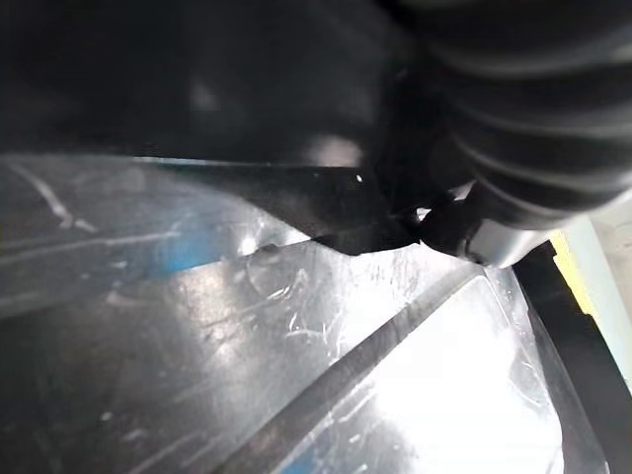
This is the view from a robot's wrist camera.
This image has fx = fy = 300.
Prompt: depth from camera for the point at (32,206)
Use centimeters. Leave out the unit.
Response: 4.4

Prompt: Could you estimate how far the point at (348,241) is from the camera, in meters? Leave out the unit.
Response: 0.088

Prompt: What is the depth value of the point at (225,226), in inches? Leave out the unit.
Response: 2.5

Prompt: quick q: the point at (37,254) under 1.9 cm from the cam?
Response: No.

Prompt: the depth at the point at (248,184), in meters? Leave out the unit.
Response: 0.072

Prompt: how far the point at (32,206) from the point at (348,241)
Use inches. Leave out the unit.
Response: 2.6

